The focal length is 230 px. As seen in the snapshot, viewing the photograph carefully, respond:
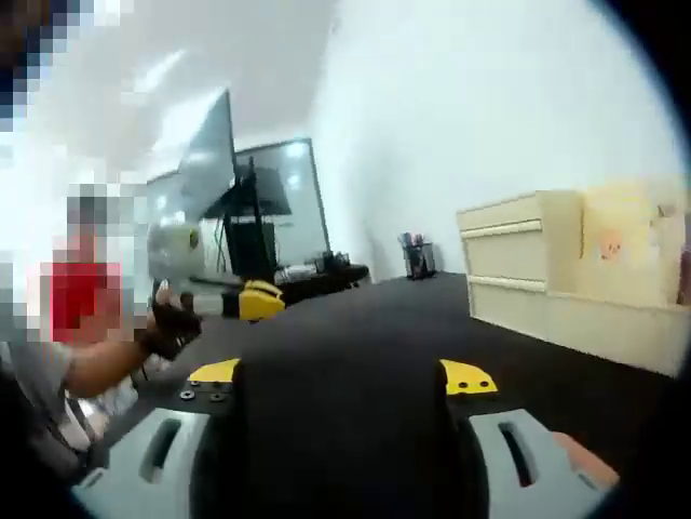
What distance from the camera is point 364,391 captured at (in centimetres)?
18.0

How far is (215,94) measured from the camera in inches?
55.60

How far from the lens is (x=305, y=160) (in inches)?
99.23

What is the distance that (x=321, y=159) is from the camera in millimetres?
2135

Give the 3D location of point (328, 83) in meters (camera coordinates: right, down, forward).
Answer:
(-0.103, -1.271, 1.309)

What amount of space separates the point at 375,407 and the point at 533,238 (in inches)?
8.12

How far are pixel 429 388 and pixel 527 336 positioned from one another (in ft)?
0.421

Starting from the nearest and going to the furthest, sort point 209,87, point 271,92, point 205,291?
point 205,291 → point 209,87 → point 271,92

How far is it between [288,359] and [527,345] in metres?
0.285

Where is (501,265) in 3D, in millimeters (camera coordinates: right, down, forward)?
(178, 8, 212)

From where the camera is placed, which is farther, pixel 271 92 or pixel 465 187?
pixel 271 92

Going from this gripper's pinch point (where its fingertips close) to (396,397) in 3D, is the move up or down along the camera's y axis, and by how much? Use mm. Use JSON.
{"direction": "down", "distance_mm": 60}

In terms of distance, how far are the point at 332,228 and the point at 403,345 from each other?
6.959ft

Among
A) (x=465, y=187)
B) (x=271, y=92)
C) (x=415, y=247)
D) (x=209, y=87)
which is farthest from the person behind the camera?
(x=271, y=92)

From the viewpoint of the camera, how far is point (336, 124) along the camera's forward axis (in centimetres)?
139.0

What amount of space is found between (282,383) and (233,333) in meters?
0.273

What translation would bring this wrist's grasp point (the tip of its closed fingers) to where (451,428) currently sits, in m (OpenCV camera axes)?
(0.027, 0.005, -0.071)

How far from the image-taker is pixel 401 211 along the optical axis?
2.796 feet

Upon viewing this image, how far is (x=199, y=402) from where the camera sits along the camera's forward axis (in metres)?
0.062

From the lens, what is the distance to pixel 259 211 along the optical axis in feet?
3.636

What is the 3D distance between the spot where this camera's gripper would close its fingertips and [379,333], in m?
0.198

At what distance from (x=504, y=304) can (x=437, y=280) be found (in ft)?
1.167

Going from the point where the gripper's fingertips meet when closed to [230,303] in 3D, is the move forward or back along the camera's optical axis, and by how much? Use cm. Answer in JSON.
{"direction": "forward", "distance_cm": 7.7}

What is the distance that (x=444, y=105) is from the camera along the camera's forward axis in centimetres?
44.8

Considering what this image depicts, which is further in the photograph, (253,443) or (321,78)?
(321,78)

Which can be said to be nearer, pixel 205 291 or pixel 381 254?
pixel 205 291

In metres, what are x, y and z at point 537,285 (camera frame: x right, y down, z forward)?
(0.186, 0.026, 0.160)
